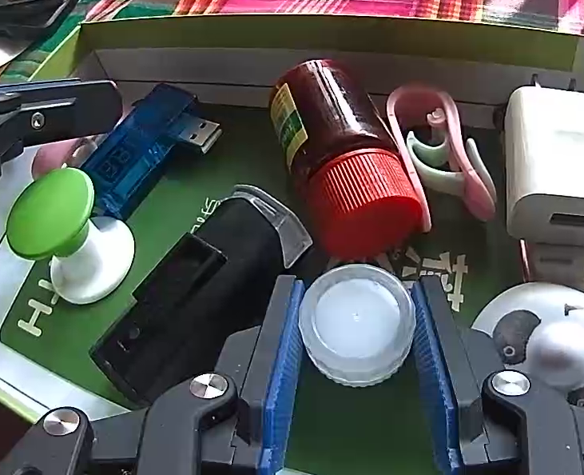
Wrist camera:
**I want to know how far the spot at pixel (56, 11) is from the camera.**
roughly 269 millimeters

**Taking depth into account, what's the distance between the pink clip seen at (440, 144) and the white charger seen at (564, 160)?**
roughly 43 millimeters

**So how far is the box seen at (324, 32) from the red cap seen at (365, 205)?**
roughly 76 millimeters

